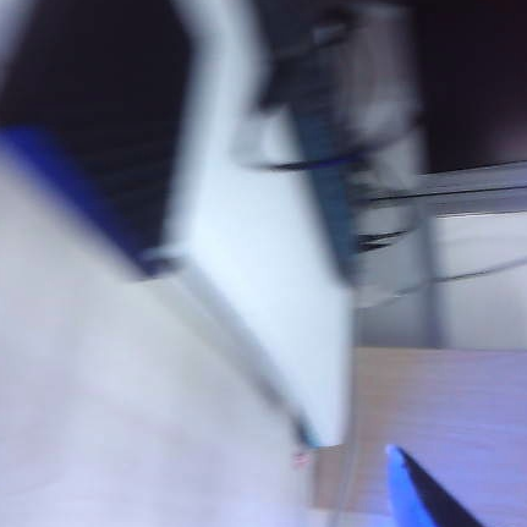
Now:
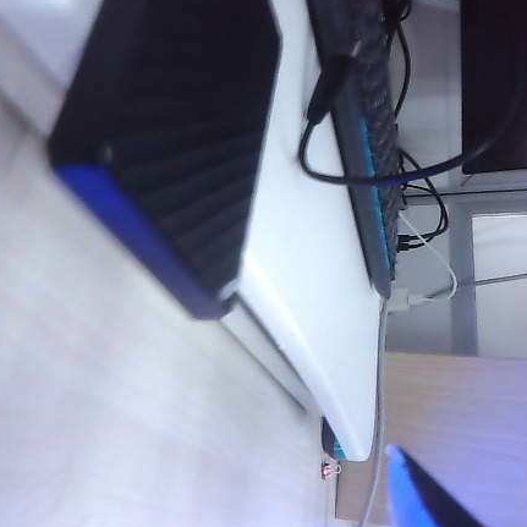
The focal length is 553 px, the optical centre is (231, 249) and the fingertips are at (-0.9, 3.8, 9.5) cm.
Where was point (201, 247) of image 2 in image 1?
[143, 205]
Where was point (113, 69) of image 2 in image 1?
[47, 52]
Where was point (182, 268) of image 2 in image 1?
[126, 220]
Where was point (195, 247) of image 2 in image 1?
[137, 204]
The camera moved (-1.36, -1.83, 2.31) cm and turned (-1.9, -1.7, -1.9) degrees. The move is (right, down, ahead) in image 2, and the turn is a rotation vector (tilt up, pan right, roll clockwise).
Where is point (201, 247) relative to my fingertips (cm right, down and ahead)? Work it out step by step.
In image 1: (143, 205)
Lens distortion: small
Without the rotation = (143, 205) rotated by (1.9, 1.7, 1.9) degrees = (161, 184)
Disparity in y = 184 − 247 = -63 px
Pixels from centre = 184 − 249 = -65 px
Depth = (focal length × move down − pixels from centre × move ahead) / disparity = (553 × (-1.83) − (-65) × 2.31) / (-63) = (-1011.99 − (-150.15)) / (-63) = -861.84 / (-63) = 13.7 cm
Right of the camera = (x − centre x) × depth / focal length = (201 − 231) × 13.7 / 553 = -0.7 cm
Down from the camera = (y − centre y) × depth / focal length = (247 − 249) × 13.7 / 553 = 0.0 cm
From the fingertips = (right, down, depth) − fingertips = (-0.7, 0.0, 13.7) − (-0.9, 3.8, 9.5) = (0.2, -3.8, 4.2) cm
Between the fingers? no
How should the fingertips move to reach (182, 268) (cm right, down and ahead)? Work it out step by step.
In image 1: (126, 220)
Lens distortion: small
Without the rotation = (126, 220) rotated by (1.9, 1.7, 1.9) degrees = (144, 199)
Disparity in y = 199 − 268 = -69 px
Pixels from centre = 199 − 249 = -50 px
Depth = (focal length × move down − pixels from centre × move ahead) / disparity = (553 × (-1.83) − (-50) × 2.31) / (-69) = (-1011.99 − (-115.5)) / (-69) = -896.49 / (-69) = 13.0 cm
Right of the camera = (x − centre x) × depth / focal length = (182 − 231) × 13.0 / 553 = -1.2 cm
Down from the camera = (y − centre y) × depth / focal length = (268 − 249) × 13.0 / 553 = 0.4 cm
From the fingertips = (right, down, depth) − fingertips = (-1.2, 0.4, 13.0) − (-0.9, 3.8, 9.5) = (-0.3, -3.4, 3.5) cm
Between the fingers? no
